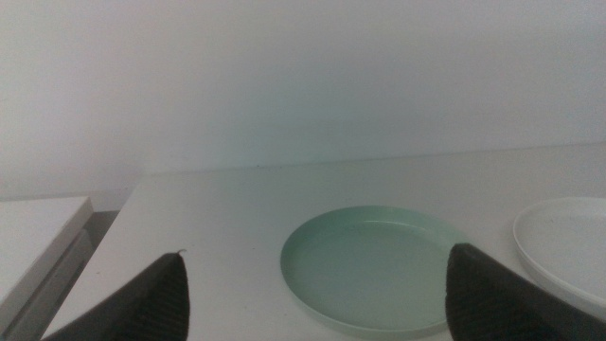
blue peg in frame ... no
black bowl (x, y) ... no black bowl visible
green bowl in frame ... yes
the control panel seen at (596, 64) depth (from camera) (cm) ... control panel not found
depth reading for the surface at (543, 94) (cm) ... 63.6
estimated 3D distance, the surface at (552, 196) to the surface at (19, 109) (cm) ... 69.8
